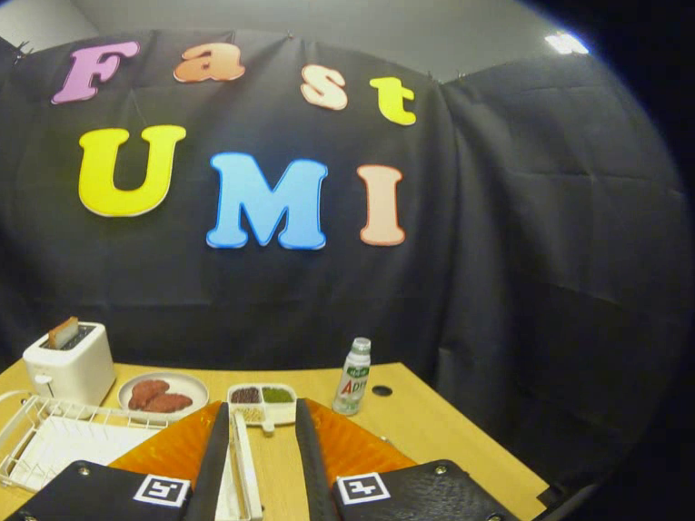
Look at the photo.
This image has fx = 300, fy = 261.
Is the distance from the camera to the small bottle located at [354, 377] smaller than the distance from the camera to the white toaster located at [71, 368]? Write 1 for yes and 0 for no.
0
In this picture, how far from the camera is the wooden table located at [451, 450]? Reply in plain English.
That's 0.437 m.
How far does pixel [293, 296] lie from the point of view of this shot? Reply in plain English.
0.851 m or so.
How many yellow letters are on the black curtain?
Two yellow letters
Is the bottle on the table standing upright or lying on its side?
The bottle is standing upright.
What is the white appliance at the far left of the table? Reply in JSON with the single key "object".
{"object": "toaster"}
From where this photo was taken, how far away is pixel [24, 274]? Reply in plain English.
0.448 m from the camera.
